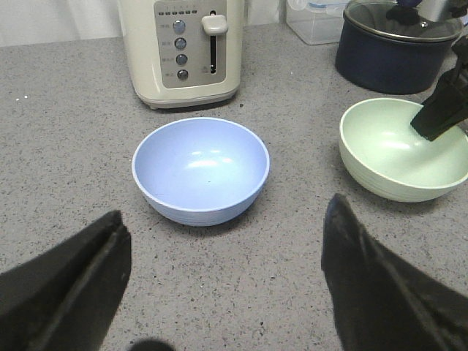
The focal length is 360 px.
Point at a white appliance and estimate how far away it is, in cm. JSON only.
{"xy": [184, 43], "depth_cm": 42.7}
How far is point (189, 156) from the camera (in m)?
0.408
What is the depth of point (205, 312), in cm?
29.9
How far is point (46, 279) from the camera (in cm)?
7.1
